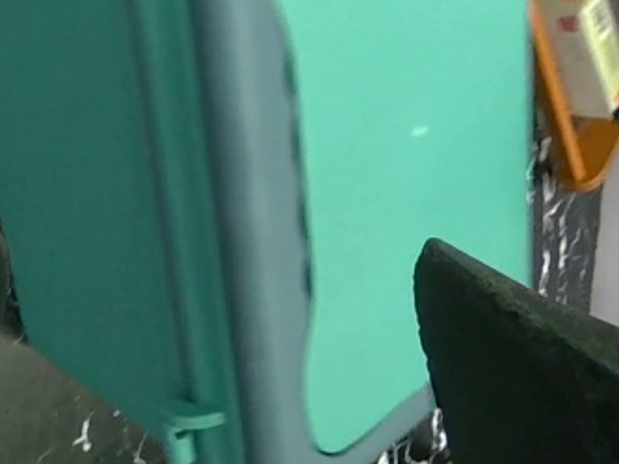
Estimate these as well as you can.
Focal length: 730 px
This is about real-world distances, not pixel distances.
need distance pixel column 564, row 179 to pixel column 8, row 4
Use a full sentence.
Taking depth into account, pixel column 564, row 179 and pixel column 8, row 4 are 54.2 cm apart.

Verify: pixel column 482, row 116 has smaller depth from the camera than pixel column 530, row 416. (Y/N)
N

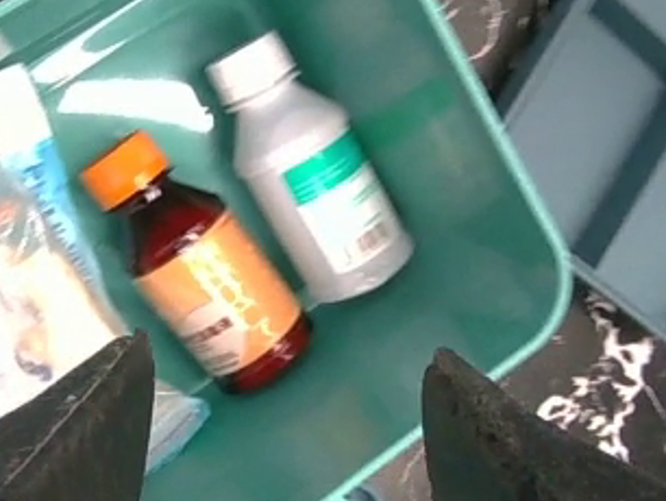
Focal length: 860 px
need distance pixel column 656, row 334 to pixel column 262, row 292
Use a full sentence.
Taking depth into account, pixel column 656, row 334 and pixel column 262, row 292 are 19.6 cm apart.

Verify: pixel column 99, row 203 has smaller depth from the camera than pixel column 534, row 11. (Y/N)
Y

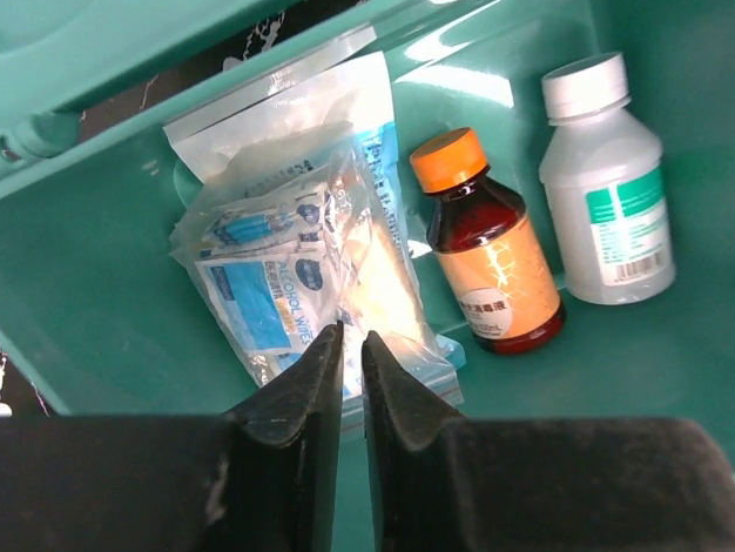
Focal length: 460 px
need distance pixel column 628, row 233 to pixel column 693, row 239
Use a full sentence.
Taking depth into account, pixel column 628, row 233 and pixel column 693, row 239 are 2.7 cm apart.

